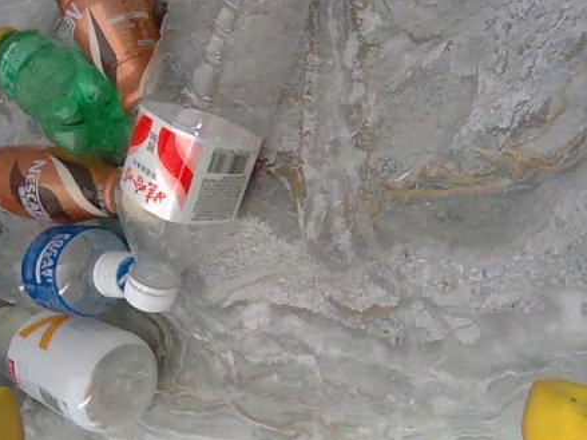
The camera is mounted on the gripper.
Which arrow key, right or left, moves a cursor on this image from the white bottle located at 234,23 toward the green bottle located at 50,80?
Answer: left
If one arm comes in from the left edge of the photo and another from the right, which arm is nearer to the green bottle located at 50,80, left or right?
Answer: left
